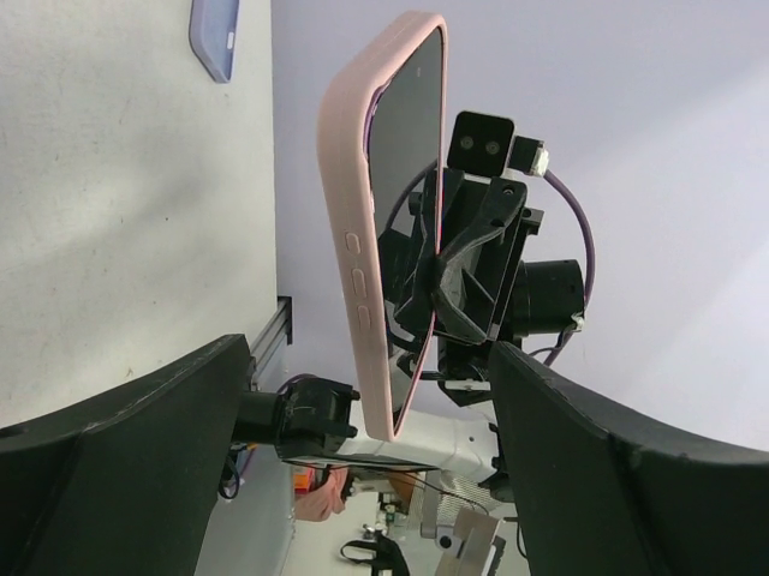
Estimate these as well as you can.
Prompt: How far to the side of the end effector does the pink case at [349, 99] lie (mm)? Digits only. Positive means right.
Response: -2

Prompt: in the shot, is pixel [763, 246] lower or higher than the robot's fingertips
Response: Higher.

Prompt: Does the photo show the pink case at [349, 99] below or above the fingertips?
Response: Above.

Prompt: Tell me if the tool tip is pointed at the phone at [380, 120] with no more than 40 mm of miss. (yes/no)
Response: No.

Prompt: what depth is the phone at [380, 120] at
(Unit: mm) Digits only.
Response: 109

